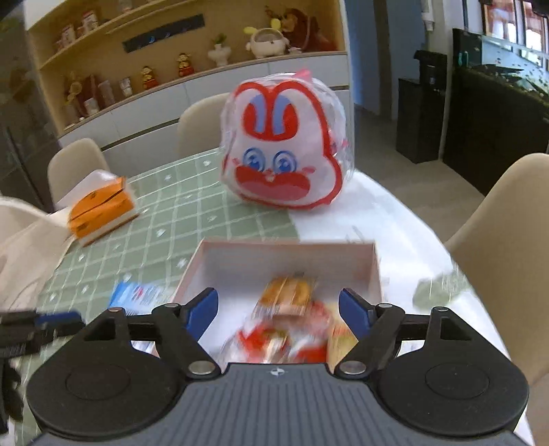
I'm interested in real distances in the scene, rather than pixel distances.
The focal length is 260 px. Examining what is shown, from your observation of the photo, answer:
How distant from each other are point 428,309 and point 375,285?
0.082m

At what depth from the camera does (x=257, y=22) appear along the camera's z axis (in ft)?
3.491

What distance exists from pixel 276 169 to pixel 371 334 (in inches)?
12.59

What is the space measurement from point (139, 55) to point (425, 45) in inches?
86.77

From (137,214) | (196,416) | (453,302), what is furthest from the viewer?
(137,214)

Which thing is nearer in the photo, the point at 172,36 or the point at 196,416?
the point at 196,416

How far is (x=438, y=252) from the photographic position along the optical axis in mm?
290

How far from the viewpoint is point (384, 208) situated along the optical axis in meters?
0.367

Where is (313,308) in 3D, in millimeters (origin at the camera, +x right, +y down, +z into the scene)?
(35, 76, 243)

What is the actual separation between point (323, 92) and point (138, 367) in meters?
0.344

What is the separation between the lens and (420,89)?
5.052 ft

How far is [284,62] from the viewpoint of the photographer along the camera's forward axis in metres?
1.056

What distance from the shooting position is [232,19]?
103.5cm

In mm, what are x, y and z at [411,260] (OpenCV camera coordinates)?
(171, 36, 294)

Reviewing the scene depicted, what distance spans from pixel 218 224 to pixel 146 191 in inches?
10.11

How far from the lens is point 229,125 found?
0.371 meters

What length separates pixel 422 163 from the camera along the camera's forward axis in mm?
1929

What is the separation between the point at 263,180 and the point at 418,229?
240 mm

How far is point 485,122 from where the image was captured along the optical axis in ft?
4.118

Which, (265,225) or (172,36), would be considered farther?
(172,36)

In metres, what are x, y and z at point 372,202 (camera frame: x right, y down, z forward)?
(0.150, -0.046, 0.383)

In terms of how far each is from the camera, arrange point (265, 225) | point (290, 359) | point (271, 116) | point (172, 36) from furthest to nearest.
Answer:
point (172, 36) → point (265, 225) → point (271, 116) → point (290, 359)
